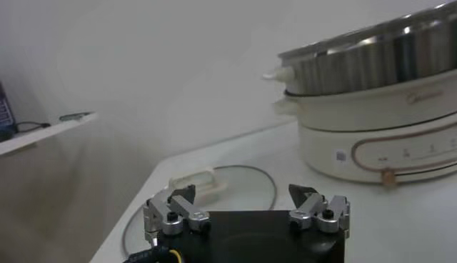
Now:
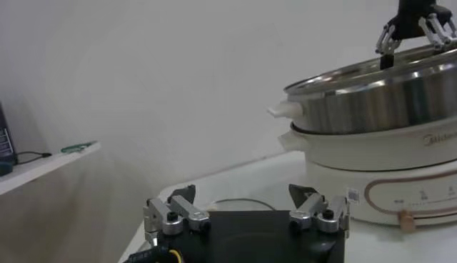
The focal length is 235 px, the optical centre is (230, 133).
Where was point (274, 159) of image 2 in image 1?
[270, 130]
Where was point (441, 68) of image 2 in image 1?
[430, 23]
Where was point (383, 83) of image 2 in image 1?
[374, 40]
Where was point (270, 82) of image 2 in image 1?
[267, 53]
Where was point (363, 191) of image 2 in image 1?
[350, 151]
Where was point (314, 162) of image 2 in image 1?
[306, 126]
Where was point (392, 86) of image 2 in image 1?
[382, 43]
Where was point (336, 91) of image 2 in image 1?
[328, 51]
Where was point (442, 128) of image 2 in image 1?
[428, 85]
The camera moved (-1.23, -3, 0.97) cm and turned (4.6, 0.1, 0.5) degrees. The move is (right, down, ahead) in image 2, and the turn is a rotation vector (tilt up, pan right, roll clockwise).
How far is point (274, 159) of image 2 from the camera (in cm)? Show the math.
In image 1: (270, 130)
Lens distortion: small
Corrected for the turn = (270, 130) rotated by (-4.6, -0.1, -0.5) degrees = (270, 149)
Disparity in y = 149 − 159 = -10 px
Pixels from centre = 149 − 133 = 16 px
Depth = (focal length × move down − pixels from centre × move ahead) / disparity = (235 × (-3) − 16 × 0.97) / (-10) = (-705 − 15.52) / (-10) = -720.52 / (-10) = 72.1 cm
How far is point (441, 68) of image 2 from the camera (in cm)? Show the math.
In image 1: (430, 23)
Lens distortion: small
Corrected for the turn = (430, 23) rotated by (-4.6, -0.1, -0.5) degrees = (422, 44)
Disparity in y = 44 − 68 = -24 px
Pixels from centre = 44 − 133 = -89 px
Depth = (focal length × move down − pixels from centre × move ahead) / disparity = (235 × (-3) − (-89) × 0.97) / (-24) = (-705 − (-86.33)) / (-24) = -618.67 / (-24) = 25.8 cm
